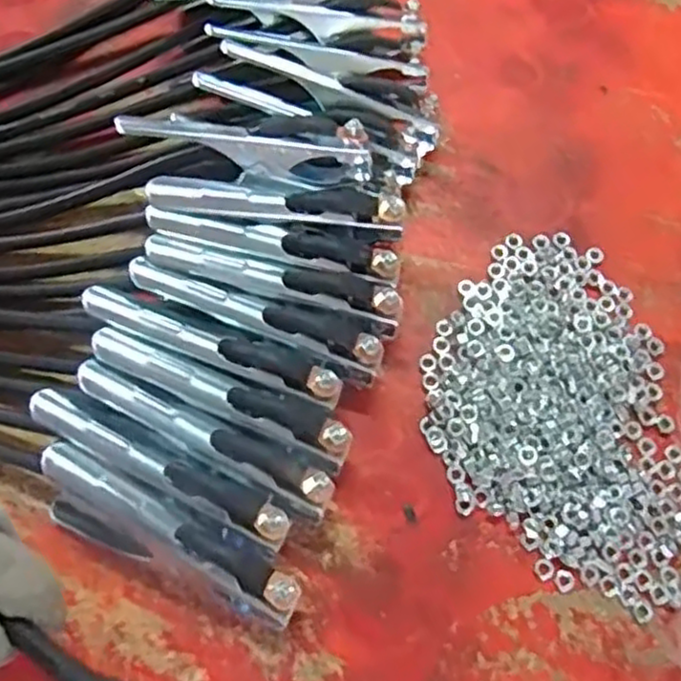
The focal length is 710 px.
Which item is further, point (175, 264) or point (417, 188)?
point (417, 188)

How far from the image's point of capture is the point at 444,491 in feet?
1.276

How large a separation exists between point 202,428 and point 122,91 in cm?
23.3

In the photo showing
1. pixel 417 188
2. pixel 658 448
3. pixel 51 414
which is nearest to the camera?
pixel 51 414

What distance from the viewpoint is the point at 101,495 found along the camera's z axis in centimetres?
34.6

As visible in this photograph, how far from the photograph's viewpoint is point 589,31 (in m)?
0.481

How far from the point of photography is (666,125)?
0.455 metres

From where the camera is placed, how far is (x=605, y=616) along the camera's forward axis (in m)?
0.374

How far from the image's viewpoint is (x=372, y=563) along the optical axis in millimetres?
382

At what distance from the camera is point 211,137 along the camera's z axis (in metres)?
0.380

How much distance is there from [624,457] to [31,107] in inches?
16.39

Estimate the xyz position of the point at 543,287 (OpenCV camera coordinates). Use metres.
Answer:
(0.121, -0.032, 0.416)

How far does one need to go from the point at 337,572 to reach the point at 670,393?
0.695 feet

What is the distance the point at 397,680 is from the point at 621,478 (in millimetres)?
157

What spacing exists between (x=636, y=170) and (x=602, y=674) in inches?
11.63

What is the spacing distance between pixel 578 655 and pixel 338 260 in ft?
0.784

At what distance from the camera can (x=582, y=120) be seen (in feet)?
1.514

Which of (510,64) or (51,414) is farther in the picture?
(510,64)

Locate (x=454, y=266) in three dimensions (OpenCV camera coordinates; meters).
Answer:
(0.069, -0.045, 0.427)

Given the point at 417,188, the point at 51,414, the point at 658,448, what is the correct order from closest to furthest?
the point at 51,414
the point at 658,448
the point at 417,188

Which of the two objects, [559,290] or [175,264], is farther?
[559,290]

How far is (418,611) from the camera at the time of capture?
37.7 cm

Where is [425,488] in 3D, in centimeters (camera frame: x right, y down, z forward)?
(4.7, 8.0, 39.0)
